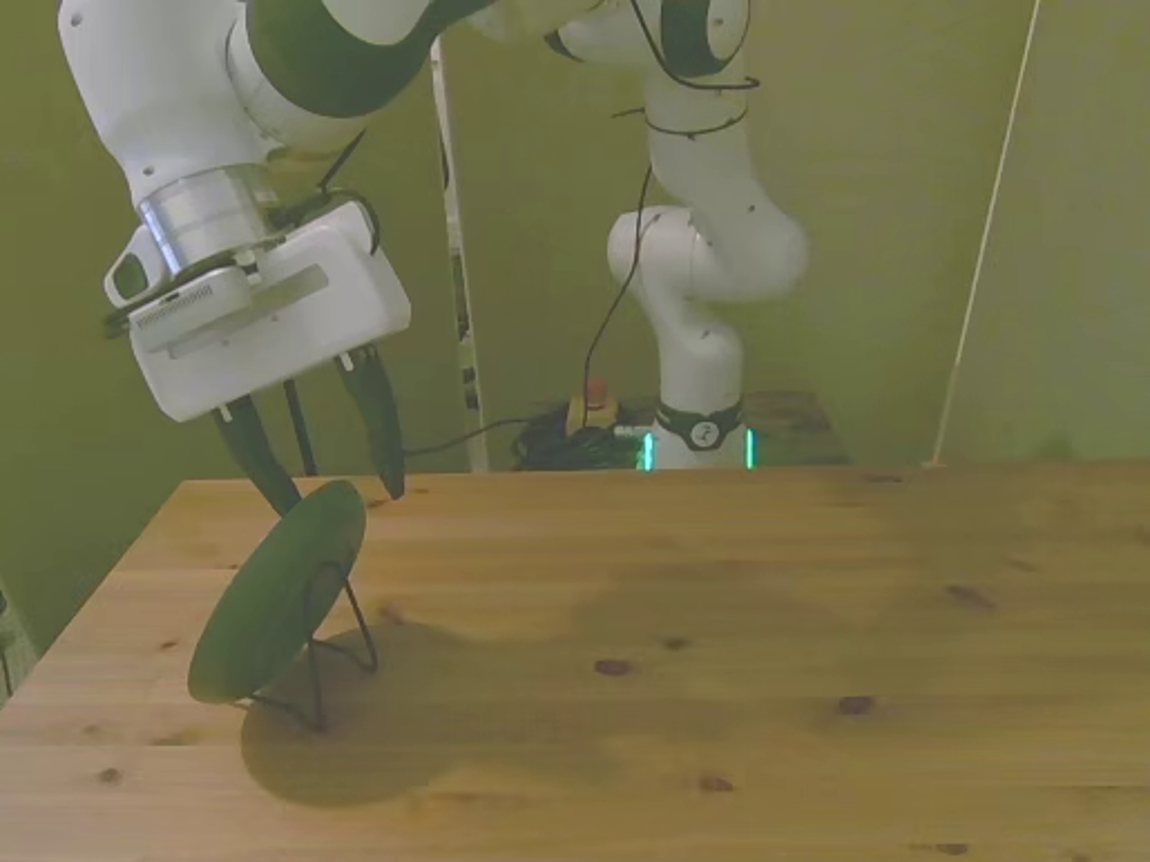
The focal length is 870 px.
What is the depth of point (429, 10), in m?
0.518
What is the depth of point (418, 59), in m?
0.519
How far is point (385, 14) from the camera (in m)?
0.490
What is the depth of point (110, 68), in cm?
49.7
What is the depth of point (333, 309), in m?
0.535
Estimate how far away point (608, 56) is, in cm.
82.8
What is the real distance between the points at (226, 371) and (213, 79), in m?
0.175
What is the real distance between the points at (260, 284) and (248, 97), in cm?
11.4
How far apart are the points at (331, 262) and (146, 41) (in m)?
0.157
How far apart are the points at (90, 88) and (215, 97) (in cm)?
6.8
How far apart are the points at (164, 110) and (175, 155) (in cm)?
2.4
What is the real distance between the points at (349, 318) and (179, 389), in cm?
15.0
